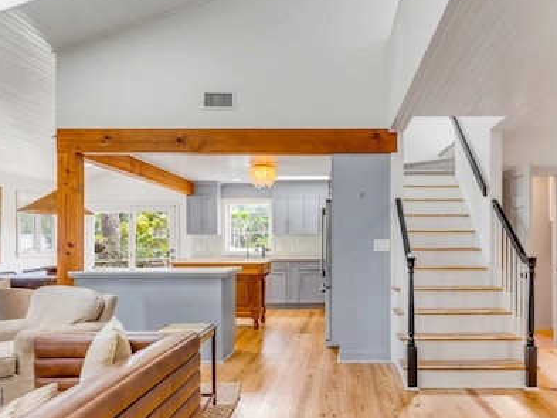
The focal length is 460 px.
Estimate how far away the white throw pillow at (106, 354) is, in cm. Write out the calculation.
Edges: (79, 376), (131, 348)
Real size ≈ 27.5 cm
Size in the image = √((131 - 79)² + (376 - 348)²) = 59 px
Depth = focal length × real size / size in the image = 460 × 27.5 / 59 = 214.4 cm
